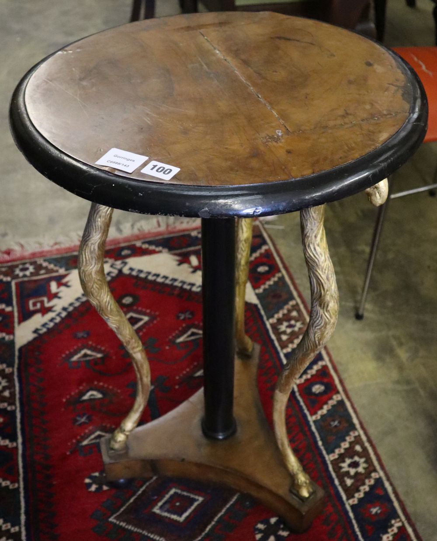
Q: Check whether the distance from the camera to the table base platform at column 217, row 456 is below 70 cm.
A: Nope
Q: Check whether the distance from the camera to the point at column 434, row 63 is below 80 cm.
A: Nope
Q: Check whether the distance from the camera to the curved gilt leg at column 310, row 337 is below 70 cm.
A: Nope
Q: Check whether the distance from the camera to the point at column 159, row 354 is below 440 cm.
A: Yep
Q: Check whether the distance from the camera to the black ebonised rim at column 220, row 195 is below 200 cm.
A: Yep
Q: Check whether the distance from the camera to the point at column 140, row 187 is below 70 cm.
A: Nope
